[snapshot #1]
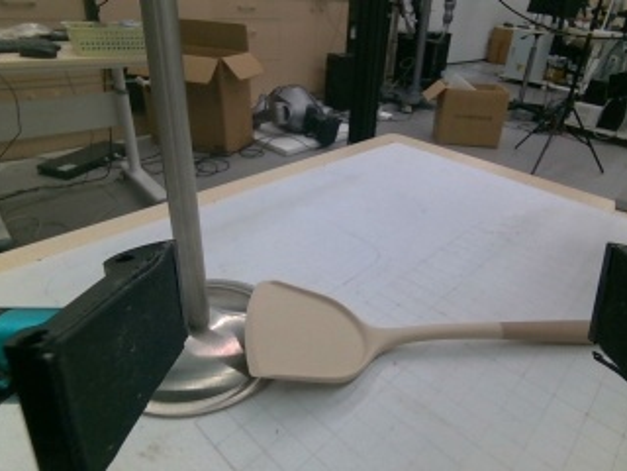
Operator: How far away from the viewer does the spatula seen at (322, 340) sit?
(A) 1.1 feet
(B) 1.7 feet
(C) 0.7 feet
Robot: A
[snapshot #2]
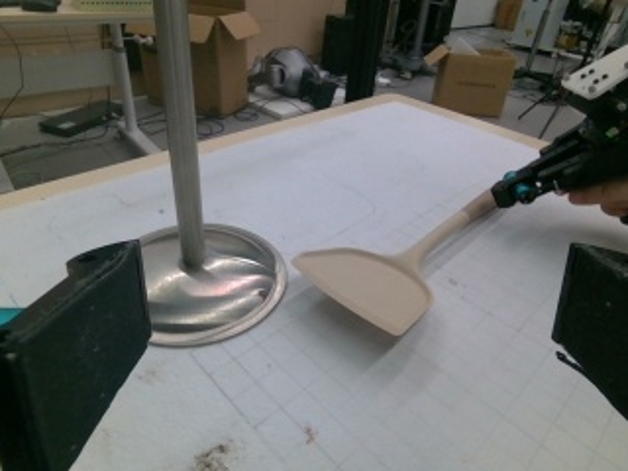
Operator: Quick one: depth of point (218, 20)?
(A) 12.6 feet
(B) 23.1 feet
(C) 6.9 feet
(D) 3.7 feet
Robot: C
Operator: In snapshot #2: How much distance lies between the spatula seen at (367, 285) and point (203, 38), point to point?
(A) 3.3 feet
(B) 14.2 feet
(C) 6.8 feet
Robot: C
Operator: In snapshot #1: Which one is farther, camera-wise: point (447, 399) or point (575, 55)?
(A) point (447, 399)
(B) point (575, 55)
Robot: B
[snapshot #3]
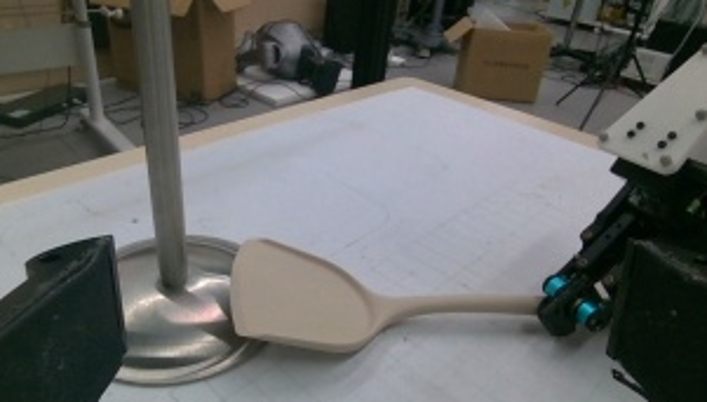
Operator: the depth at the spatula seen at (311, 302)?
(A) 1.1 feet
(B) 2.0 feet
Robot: A
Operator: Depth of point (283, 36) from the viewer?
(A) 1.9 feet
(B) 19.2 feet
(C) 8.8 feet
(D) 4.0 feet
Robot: C
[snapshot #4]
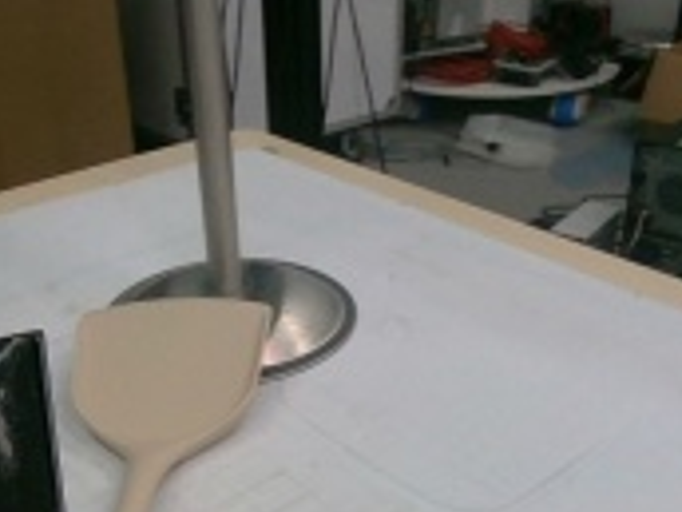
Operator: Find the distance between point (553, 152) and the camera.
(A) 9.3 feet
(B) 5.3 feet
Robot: A
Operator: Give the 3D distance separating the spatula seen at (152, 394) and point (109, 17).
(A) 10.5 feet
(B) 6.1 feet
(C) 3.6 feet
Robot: B
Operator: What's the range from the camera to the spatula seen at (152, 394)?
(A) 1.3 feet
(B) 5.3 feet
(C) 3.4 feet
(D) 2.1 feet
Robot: A
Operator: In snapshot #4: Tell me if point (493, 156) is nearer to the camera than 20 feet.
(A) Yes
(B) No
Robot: A
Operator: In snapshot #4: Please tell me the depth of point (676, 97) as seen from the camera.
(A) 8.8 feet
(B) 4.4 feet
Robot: A
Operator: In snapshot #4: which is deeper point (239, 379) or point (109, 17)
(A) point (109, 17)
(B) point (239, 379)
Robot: A
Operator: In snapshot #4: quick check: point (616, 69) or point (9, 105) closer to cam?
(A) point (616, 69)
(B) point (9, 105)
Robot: B
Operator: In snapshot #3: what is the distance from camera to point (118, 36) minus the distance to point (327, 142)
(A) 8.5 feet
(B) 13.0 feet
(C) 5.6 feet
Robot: C
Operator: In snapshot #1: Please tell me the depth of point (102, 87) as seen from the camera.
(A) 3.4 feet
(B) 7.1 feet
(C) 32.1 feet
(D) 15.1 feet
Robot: B
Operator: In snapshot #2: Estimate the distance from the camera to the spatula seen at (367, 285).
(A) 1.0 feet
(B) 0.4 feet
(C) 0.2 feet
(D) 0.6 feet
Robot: A
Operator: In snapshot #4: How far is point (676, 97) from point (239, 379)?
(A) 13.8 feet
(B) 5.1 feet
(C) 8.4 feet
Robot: C
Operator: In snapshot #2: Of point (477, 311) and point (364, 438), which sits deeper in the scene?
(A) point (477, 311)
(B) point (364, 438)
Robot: A
